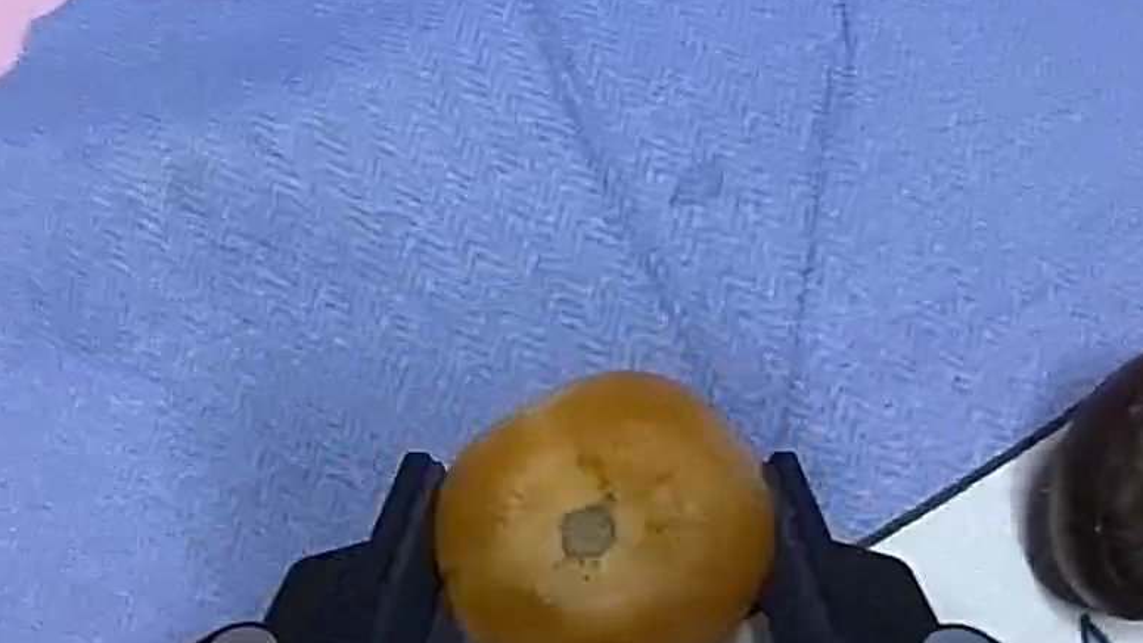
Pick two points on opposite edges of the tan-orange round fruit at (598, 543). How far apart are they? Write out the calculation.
Real size: about 4.2 cm
Endpoints: (456, 615), (757, 464)
Size in pixels = sqrt((757 - 456)^2 + (615 - 464)^2) = 337 px
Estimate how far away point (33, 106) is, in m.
0.164
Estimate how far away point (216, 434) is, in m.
0.139
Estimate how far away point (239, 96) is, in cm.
16.0
